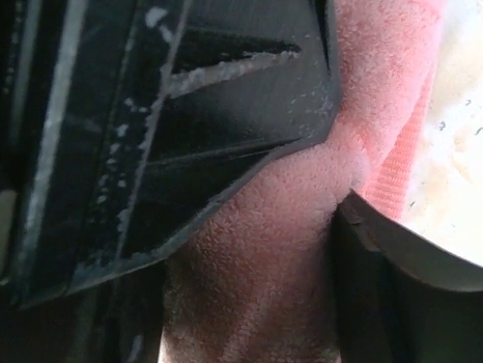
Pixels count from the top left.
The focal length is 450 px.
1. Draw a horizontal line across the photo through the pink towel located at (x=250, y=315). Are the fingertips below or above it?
above
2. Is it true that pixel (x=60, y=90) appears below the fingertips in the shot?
no
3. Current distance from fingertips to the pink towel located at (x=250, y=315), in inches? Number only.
1.9
